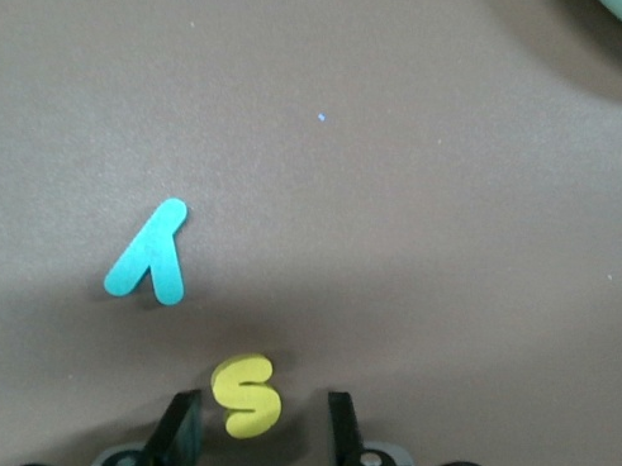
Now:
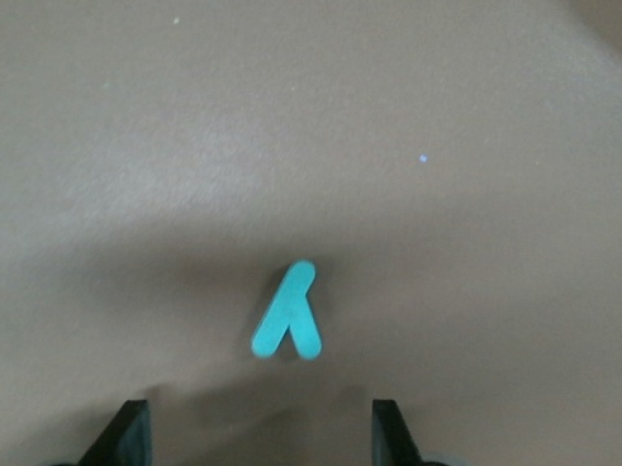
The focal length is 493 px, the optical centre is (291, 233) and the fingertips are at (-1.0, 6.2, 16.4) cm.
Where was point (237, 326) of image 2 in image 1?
[92, 260]
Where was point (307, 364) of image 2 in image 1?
[166, 310]
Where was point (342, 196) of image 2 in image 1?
[231, 141]
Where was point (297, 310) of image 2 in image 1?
[160, 251]
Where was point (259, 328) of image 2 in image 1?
[115, 264]
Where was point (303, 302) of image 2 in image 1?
[169, 242]
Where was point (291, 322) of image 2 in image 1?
[153, 262]
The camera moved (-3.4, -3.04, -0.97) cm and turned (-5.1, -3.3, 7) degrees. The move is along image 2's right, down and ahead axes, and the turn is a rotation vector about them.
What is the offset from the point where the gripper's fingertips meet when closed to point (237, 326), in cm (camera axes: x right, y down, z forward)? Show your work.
Match in image 1: (92, 260)
Lens distortion: small
Corrected for the turn = (92, 260) rotated by (5.1, 3.3, -7) degrees = (127, 238)
Disparity in x = 127 - 237 = -110 px
Pixels from centre = 127 - 291 = -164 px
Depth = (focal length * move right - pixels from centre * move ahead) / disparity = (493 * (-3.4) - (-164) * (-0.97)) / (-110) = (-1676.2 - 159.08) / (-110) = -1835.28 / (-110) = 16.7 cm
Right of the camera = (x - centre x) * depth / focal length = (237 - 291) * 16.7 / 493 = -1.8 cm
Down from the camera = (y - centre y) * depth / focal length = (326 - 233) * 16.7 / 493 = 3.2 cm
Offset = (right, down, depth) - fingertips = (-1.8, 3.2, 16.7) - (-1.0, 6.2, 16.4) = (-0.8, -3.0, 0.3) cm
Between the fingers? no
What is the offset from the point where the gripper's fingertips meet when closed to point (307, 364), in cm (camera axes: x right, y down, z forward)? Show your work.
Match in image 1: (166, 310)
Lens distortion: small
Corrected for the turn = (166, 310) rotated by (5.1, 3.3, -7) degrees = (204, 278)
Disparity in x = 204 - 307 = -103 px
Pixels from centre = 204 - 291 = -87 px
Depth = (focal length * move right - pixels from centre * move ahead) / disparity = (493 * (-3.4) - (-87) * (-0.97)) / (-103) = (-1676.2 - 84.39) / (-103) = -1760.59 / (-103) = 17.1 cm
Right of the camera = (x - centre x) * depth / focal length = (307 - 291) * 17.1 / 493 = 0.6 cm
Down from the camera = (y - centre y) * depth / focal length = (364 - 233) * 17.1 / 493 = 4.5 cm
Offset = (right, down, depth) - fingertips = (0.6, 4.5, 17.1) - (-1.0, 6.2, 16.4) = (1.6, -1.7, 0.7) cm
Between the fingers? maybe
